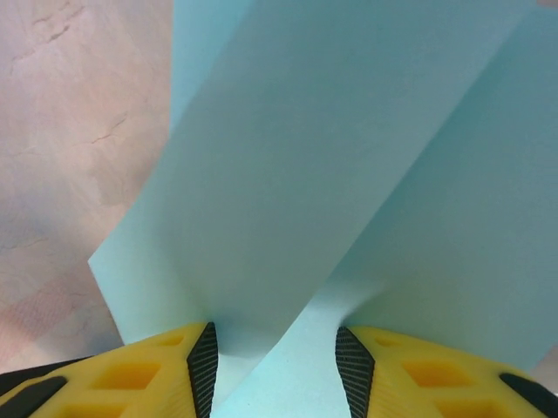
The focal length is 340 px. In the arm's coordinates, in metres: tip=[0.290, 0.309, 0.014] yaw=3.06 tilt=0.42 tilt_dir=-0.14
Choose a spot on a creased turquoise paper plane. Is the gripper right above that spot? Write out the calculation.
Creased turquoise paper plane: pixel (307, 106)
Where the gripper would land: (283, 333)
Error right in the picture: about 0.005 m
Error up in the picture: about 0.062 m
Picture right, in the arm's axes = (cos(yaw), sin(yaw)) = (cos(3.06), sin(3.06)) = (-0.997, 0.082)
Picture up, in the arm's axes = (-sin(yaw), cos(yaw)) = (-0.082, -0.997)
Move = error right * picture right + error up * picture up = 0.005 * (-0.997, 0.082) + 0.062 * (-0.082, -0.997) = (-0.010, -0.061) m
New position = tip + move = (0.290, 0.309) + (-0.010, -0.061) = (0.280, 0.248) m
Length of the move = sqrt((-0.010)^2 + (-0.061)^2) = 0.062 m
Lined up (within 0.02 m)? 0.062 >= 0.02, so no
